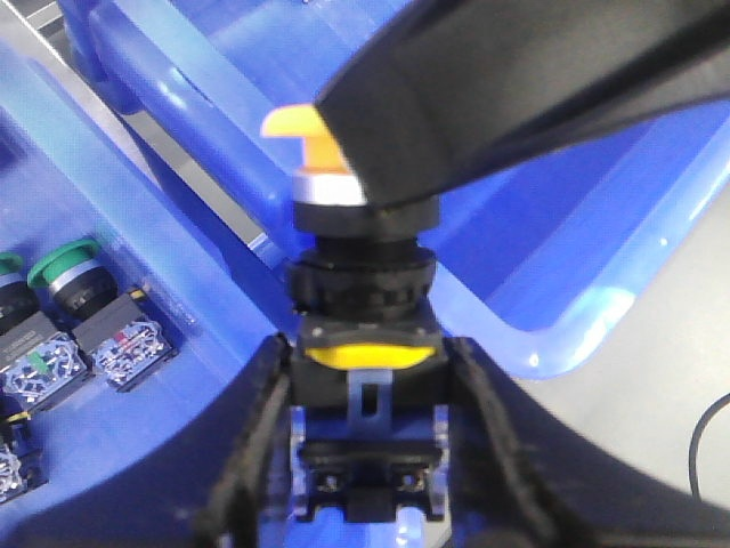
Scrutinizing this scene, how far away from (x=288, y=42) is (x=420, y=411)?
365 millimetres

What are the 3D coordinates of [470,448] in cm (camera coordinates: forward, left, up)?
(9.4, -1.7, -3.3)

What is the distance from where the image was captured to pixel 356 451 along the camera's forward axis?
10.7cm

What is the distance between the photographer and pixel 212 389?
0.314 m

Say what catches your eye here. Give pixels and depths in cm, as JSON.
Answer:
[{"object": "yellow button", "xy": [367, 356], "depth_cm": 10.4}]

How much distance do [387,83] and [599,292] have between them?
0.135 metres

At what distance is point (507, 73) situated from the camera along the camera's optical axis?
8.4cm

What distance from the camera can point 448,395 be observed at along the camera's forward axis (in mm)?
111

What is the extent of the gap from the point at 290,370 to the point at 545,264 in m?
0.261

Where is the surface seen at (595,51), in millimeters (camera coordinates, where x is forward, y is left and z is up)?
(80, -32, 28)

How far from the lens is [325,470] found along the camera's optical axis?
0.358 ft

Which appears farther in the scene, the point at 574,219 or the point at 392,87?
the point at 574,219

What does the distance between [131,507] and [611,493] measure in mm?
53

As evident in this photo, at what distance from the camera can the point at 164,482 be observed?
6.7cm

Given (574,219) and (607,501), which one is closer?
(607,501)

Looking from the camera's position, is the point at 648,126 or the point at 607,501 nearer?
the point at 607,501

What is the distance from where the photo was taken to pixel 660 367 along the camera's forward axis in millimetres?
1304

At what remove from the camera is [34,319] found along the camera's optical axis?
0.279 m
